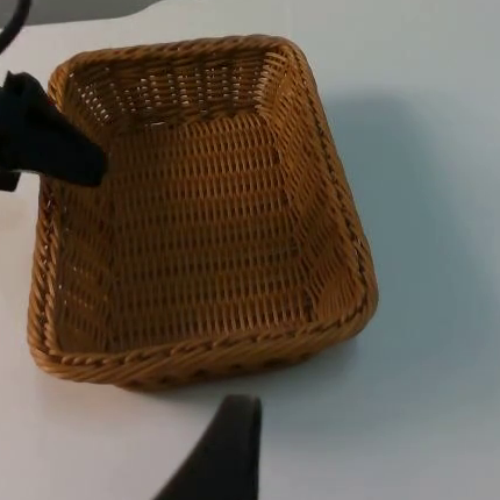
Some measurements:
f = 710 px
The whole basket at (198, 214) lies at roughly 53 centimetres from the camera.
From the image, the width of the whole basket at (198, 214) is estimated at 20 centimetres.
